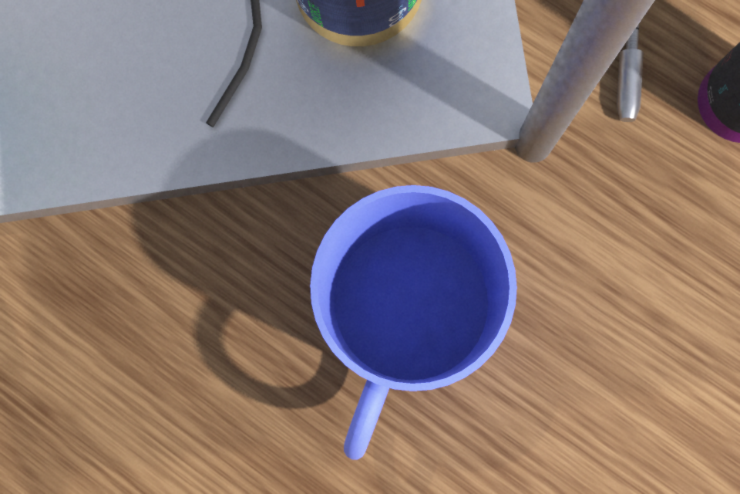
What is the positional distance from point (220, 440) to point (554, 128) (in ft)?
0.755

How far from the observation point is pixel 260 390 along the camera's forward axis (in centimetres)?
44.7

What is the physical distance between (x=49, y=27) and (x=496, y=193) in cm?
25.6

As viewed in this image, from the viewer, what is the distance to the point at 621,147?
0.458m

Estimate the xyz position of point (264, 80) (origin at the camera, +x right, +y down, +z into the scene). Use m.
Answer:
(-0.056, -0.088, 0.452)

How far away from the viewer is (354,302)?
448 mm

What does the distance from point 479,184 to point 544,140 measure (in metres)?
0.055

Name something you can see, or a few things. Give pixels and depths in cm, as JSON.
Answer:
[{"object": "plug", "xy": [630, 79], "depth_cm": 45.0}]

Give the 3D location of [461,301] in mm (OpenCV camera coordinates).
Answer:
(48, 28, 446)

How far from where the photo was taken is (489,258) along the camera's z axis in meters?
0.397

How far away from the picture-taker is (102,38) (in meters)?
0.459

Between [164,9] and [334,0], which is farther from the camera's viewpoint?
[164,9]

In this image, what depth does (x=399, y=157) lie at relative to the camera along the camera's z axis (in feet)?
1.461

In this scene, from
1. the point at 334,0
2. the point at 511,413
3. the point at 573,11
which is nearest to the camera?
the point at 334,0

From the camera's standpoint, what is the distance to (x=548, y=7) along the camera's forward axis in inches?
18.50

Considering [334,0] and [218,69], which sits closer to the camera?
[334,0]

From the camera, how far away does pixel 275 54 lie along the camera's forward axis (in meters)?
0.454

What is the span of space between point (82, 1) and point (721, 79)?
33.6 cm
